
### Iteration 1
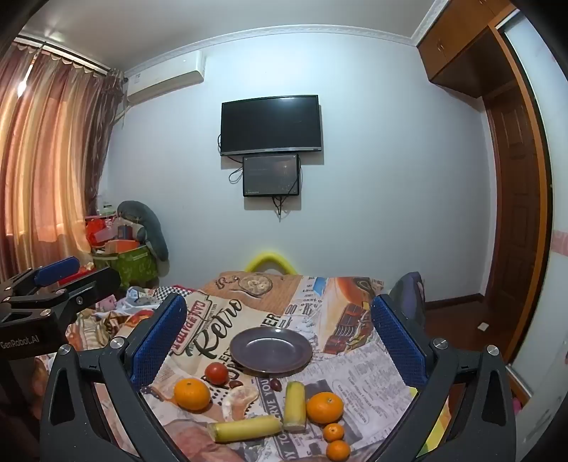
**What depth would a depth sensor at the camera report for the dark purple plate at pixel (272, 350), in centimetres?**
About 48.0 cm from the camera.


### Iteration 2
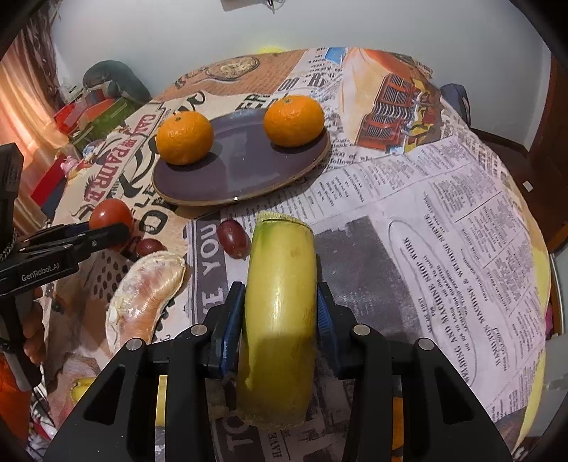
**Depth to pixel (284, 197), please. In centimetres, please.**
Roughly 17.7 cm from the viewpoint.


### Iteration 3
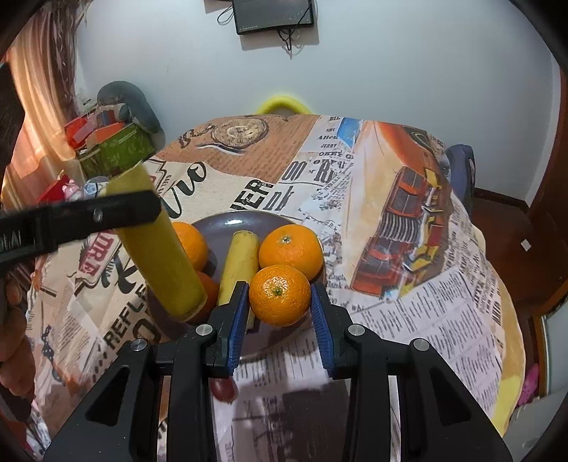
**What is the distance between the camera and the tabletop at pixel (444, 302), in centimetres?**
Roughly 17.3 cm from the viewpoint.

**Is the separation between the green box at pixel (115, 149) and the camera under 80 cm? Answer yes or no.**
no


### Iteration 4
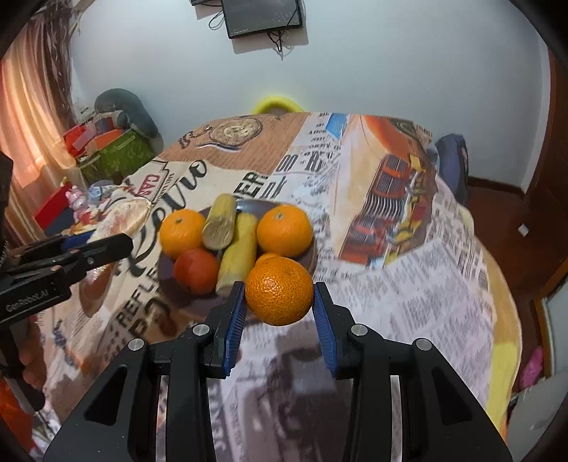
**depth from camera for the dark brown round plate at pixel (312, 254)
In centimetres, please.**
About 23.8 cm.

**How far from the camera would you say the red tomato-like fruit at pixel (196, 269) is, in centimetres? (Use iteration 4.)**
Depth: 20.3 cm.

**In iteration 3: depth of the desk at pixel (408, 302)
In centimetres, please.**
Around 18.5 cm.

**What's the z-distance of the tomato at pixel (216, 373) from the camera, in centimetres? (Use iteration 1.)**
35.7 cm.

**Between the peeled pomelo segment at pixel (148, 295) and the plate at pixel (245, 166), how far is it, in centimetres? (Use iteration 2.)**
It comes to 14.8 cm.

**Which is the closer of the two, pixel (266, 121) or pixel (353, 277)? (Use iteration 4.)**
I'd say pixel (353, 277).

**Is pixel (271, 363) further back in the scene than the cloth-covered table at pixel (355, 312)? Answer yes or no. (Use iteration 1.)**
no

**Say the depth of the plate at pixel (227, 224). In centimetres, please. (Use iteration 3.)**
28.1 cm or so.

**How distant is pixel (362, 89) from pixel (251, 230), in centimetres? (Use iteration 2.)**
About 28.5 cm, straight-line.

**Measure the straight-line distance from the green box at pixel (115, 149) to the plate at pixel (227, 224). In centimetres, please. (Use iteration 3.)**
They're about 135.2 cm apart.

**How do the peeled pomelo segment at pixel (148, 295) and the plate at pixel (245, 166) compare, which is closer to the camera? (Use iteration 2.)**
The closer one is the peeled pomelo segment.

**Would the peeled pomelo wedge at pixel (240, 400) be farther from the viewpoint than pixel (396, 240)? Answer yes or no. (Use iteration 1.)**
no

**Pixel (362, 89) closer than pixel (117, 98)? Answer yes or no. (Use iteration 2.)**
yes

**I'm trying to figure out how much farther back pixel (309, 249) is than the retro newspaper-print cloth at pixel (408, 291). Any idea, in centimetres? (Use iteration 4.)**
By about 5.1 cm.

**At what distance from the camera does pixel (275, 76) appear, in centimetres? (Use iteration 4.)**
I'd say 98.5 cm.

